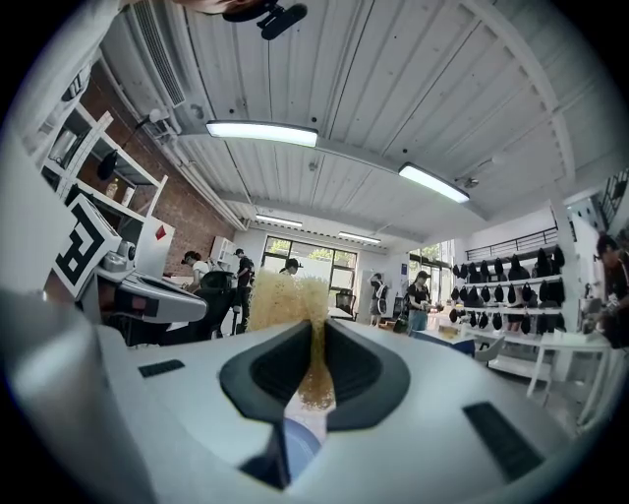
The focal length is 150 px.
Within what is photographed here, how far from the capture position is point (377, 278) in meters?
4.611

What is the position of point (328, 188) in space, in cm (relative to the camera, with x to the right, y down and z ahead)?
(15.5, -106.5, 256.7)

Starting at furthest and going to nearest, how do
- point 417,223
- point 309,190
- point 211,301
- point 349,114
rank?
point 417,223
point 309,190
point 349,114
point 211,301

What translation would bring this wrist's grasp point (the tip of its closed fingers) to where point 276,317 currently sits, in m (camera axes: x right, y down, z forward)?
(-0.026, 0.000, -0.003)

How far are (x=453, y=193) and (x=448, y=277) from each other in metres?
4.269

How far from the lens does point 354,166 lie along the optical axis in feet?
6.446

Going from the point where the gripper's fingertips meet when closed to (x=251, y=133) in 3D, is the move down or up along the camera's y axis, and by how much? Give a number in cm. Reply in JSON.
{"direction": "up", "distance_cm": 119.4}

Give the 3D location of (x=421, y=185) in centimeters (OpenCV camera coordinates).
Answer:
(158.9, -96.9, 195.7)

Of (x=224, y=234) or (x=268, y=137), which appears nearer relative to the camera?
(x=268, y=137)

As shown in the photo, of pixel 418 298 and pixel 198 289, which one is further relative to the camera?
pixel 418 298

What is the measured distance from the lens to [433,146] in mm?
1274

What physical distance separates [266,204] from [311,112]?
7.584 ft

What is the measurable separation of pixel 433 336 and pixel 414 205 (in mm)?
2241

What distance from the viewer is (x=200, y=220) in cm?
272.3

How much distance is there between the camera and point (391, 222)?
3266 millimetres

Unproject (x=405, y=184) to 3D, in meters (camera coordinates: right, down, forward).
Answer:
(1.354, -0.994, 2.050)

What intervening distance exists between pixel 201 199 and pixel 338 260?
13.099 feet

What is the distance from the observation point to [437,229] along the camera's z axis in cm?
312.3

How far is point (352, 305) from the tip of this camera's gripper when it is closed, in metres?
3.747

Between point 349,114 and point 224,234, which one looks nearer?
point 349,114

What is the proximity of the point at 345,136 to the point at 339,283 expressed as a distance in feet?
12.754

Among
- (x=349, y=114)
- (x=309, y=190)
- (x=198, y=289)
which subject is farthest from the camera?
(x=309, y=190)

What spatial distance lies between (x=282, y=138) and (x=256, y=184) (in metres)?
1.747

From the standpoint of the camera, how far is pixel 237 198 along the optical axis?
3085mm

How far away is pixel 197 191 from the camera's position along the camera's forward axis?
7.908 feet

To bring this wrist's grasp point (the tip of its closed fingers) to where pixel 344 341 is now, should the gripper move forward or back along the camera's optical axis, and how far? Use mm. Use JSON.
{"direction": "back", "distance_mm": 27}

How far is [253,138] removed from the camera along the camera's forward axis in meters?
1.252
